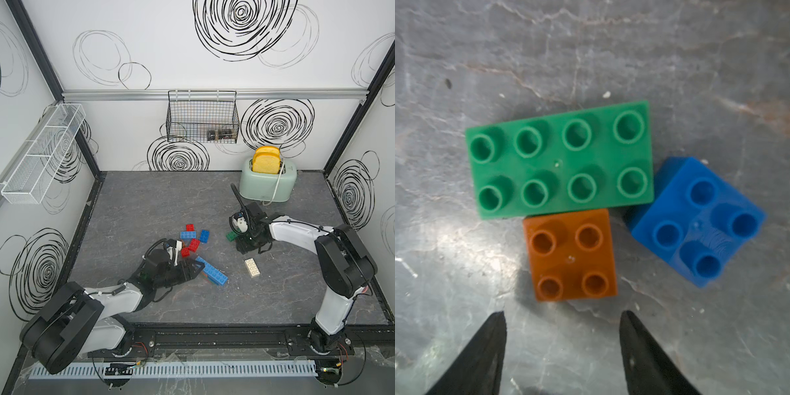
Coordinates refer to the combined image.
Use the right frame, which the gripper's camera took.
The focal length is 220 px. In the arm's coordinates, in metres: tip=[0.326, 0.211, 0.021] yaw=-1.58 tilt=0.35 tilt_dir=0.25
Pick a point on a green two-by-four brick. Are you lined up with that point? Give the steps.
Green two-by-four brick: pixel (562, 160)
Where the gripper would land: (565, 306)
Error right in the picture ~ 0.000 m
Error up in the picture ~ 0.064 m
Picture right, in the arm's axes = (cos(yaw), sin(yaw)) = (cos(-1.58), sin(-1.58)) = (-0.009, -1.000)
Picture up, in the arm's axes = (-sin(yaw), cos(yaw)) = (1.000, -0.009)
Move = error right * picture right + error up * picture up = 0.000 * (-0.009, -1.000) + 0.064 * (1.000, -0.009) = (0.064, -0.001) m
Target = tip + move = (0.326, 0.211) + (0.064, -0.001) = (0.390, 0.210) m
Distance to move = sqrt(0.064**2 + (-0.001)**2) = 0.064 m
Lined up (within 0.02 m)? 0.064 >= 0.02, so no
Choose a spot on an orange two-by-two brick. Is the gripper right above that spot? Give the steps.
Orange two-by-two brick: pixel (571, 254)
Where the gripper would land: (565, 306)
Error right in the picture ~ 0.004 m
Error up in the picture ~ 0.033 m
Picture right, in the arm's axes = (cos(yaw), sin(yaw)) = (cos(-1.58), sin(-1.58)) = (-0.009, -1.000)
Picture up, in the arm's axes = (-sin(yaw), cos(yaw)) = (1.000, -0.009)
Move = error right * picture right + error up * picture up = 0.004 * (-0.009, -1.000) + 0.033 * (1.000, -0.009) = (0.033, -0.004) m
Target = tip + move = (0.326, 0.211) + (0.033, -0.004) = (0.359, 0.207) m
Distance to move = sqrt(0.033**2 + (-0.004)**2) = 0.033 m
Lined up (within 0.02 m)? 0.033 >= 0.02, so no
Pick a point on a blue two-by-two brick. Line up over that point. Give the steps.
Blue two-by-two brick: pixel (700, 221)
Where the gripper would land: (565, 306)
Error right in the picture ~ 0.047 m
Error up in the picture ~ 0.045 m
Picture right, in the arm's axes = (cos(yaw), sin(yaw)) = (cos(-1.58), sin(-1.58)) = (-0.009, -1.000)
Picture up, in the arm's axes = (-sin(yaw), cos(yaw)) = (1.000, -0.009)
Move = error right * picture right + error up * picture up = 0.047 * (-0.009, -1.000) + 0.045 * (1.000, -0.009) = (0.045, -0.047) m
Target = tip + move = (0.326, 0.211) + (0.045, -0.047) = (0.371, 0.164) m
Distance to move = sqrt(0.045**2 + (-0.047)**2) = 0.065 m
Lined up already (within 0.02 m)? 0.065 >= 0.02, so no
